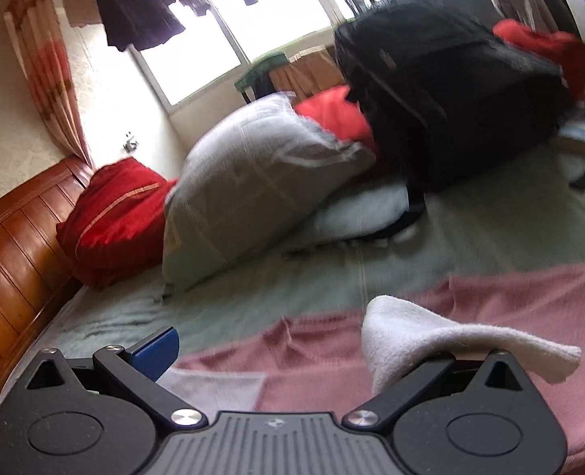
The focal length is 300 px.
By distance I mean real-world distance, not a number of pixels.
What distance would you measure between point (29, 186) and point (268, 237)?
4.162 ft

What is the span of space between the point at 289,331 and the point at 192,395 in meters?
0.124

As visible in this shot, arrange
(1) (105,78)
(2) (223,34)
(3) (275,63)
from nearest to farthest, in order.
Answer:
(3) (275,63) → (1) (105,78) → (2) (223,34)

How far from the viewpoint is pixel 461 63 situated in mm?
314

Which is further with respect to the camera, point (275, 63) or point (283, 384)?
point (275, 63)

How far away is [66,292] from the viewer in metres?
0.967

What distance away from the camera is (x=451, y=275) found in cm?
24.9

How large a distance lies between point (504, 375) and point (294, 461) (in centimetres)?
7.1

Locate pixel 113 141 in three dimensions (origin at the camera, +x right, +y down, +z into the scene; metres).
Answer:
(-1.156, -0.653, 1.634)

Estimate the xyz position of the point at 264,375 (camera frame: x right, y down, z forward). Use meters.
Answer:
(-0.025, 0.129, 0.260)

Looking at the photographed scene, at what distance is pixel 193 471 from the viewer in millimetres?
38

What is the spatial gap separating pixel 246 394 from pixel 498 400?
0.239 m

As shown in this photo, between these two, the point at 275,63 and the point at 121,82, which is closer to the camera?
the point at 275,63

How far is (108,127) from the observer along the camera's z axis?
5.346 feet

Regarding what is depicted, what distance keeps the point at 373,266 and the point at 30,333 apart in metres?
1.193

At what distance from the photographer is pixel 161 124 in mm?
2196

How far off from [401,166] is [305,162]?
15.1cm

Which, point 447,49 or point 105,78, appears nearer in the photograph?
point 447,49

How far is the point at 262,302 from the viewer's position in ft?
1.257

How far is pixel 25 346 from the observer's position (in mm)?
711

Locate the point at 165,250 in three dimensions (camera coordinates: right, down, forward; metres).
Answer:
(-0.256, 0.023, 0.569)

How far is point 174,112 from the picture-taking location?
2268 millimetres

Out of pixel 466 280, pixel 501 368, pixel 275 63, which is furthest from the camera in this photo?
pixel 275 63
